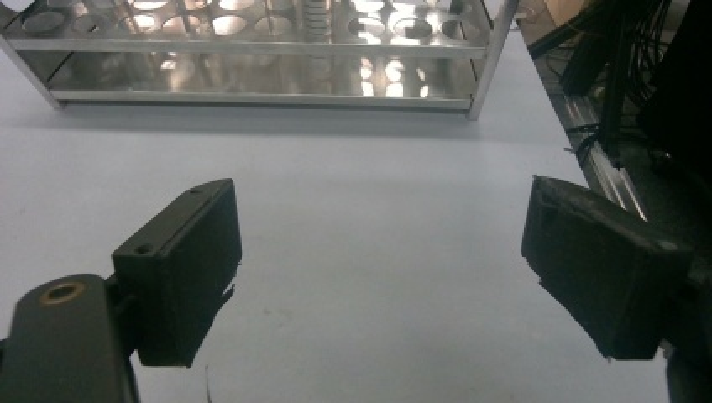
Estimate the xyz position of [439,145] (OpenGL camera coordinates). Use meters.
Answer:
(0.044, 0.029, -0.191)

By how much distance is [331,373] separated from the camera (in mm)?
126

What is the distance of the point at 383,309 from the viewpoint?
13.9 cm

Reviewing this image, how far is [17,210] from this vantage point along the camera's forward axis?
0.547ft

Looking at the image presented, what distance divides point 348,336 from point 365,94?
123 millimetres

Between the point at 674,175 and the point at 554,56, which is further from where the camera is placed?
the point at 554,56

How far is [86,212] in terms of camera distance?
0.166 metres

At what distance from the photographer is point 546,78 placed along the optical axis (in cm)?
140.2

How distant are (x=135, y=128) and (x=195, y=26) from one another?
68 millimetres

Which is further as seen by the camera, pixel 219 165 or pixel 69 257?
pixel 219 165

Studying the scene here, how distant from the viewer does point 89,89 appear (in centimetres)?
20.0

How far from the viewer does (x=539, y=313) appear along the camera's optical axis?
0.138m

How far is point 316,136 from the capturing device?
196 millimetres

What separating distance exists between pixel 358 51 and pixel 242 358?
5.60 inches

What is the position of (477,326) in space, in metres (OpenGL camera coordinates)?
(0.045, -0.046, -0.135)

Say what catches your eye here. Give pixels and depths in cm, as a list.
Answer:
- rack [252, 51]: 17.6 cm

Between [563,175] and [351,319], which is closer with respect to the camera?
[351,319]

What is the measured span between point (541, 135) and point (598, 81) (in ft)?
4.672
